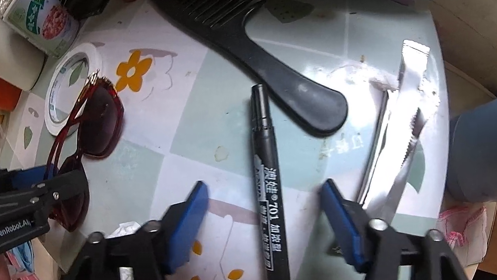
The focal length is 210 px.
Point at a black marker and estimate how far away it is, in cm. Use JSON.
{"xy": [267, 196], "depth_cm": 11.0}
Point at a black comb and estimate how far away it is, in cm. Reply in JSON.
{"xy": [237, 25], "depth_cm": 14.6}
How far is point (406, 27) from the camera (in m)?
0.147
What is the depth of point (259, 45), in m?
0.146
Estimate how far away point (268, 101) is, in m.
0.126
